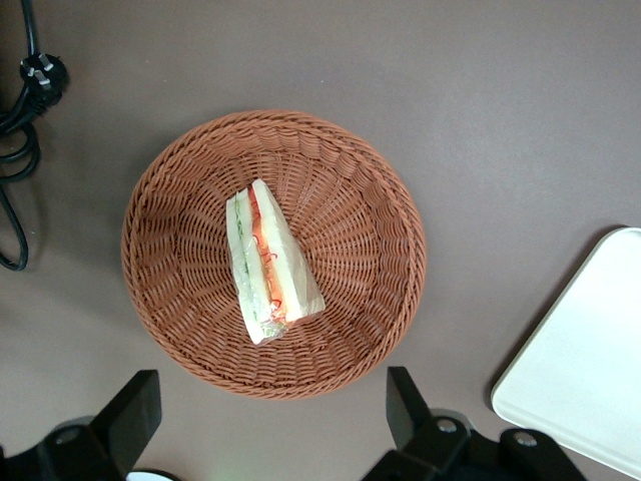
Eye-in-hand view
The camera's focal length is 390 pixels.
How wide does the round reddish-brown wicker basket seen at column 401, row 252 measure? Report lengths in cm. Roughly is fine. Number only.
29

